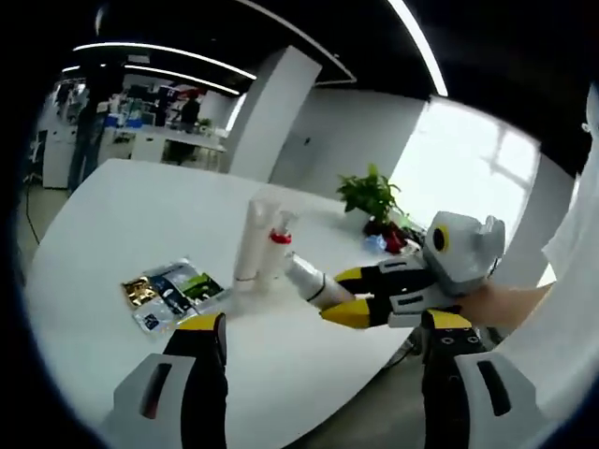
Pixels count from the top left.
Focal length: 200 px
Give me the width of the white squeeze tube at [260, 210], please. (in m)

Looks like 0.040 meters.

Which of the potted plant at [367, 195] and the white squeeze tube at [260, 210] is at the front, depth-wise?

Pretty sure it's the white squeeze tube.

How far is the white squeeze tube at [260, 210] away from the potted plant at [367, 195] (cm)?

~80.6 centimeters

